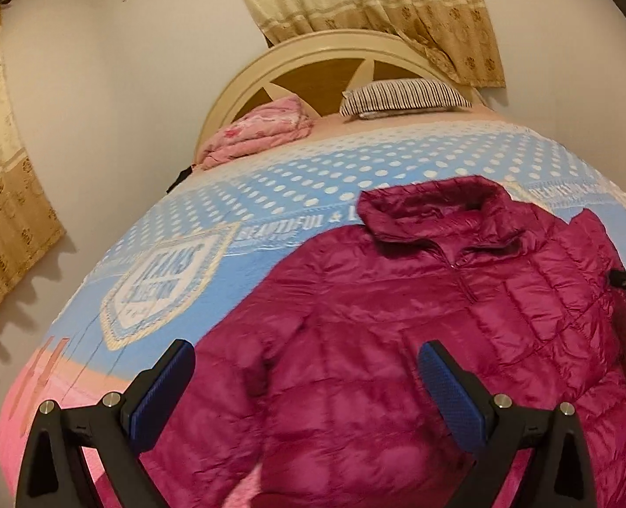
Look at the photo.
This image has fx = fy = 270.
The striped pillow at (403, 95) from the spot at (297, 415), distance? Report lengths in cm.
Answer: 130.9 centimeters.
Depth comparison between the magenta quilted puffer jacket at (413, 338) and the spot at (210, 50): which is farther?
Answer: The spot at (210, 50).
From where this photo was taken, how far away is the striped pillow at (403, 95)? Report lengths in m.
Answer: 1.057 meters.
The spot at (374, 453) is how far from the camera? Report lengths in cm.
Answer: 14.7 centimeters.
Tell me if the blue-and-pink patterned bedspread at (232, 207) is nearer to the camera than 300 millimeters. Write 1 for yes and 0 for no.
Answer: 0
